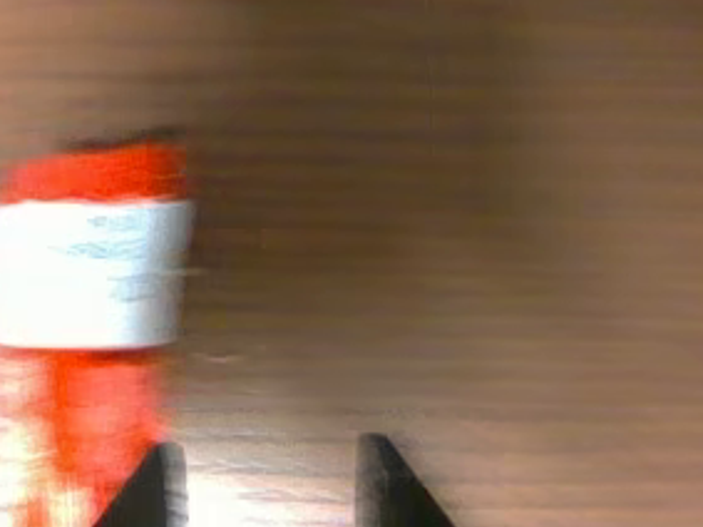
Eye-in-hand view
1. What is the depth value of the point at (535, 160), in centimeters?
15.6 centimetres.
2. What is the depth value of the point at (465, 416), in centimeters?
15.5 centimetres.
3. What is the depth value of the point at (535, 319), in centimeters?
15.6 centimetres.
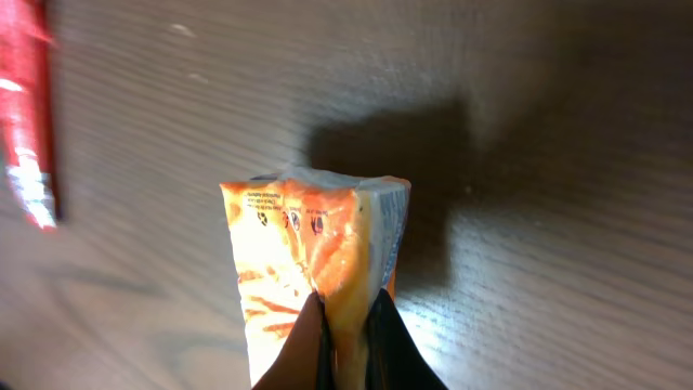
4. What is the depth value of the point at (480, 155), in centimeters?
10.4 centimetres.
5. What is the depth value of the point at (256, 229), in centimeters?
10.1 centimetres.
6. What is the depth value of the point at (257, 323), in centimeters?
11.0 centimetres.
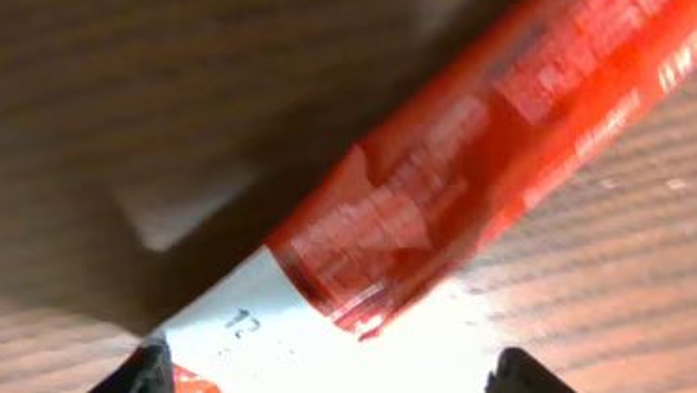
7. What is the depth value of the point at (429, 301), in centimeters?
11.2 centimetres.
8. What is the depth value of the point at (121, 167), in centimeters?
9.0 centimetres.
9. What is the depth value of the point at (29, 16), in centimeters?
7.8 centimetres.
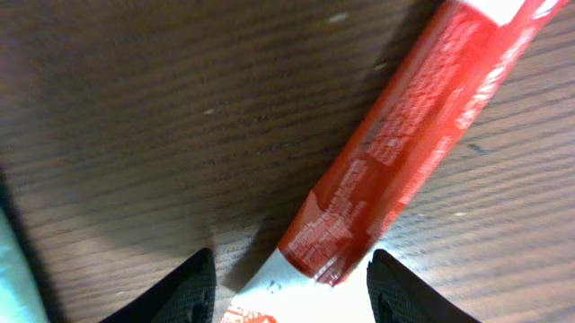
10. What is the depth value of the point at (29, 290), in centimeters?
8.9 centimetres.
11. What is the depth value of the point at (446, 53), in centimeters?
7.2 centimetres.
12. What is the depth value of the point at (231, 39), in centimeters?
7.9 centimetres.
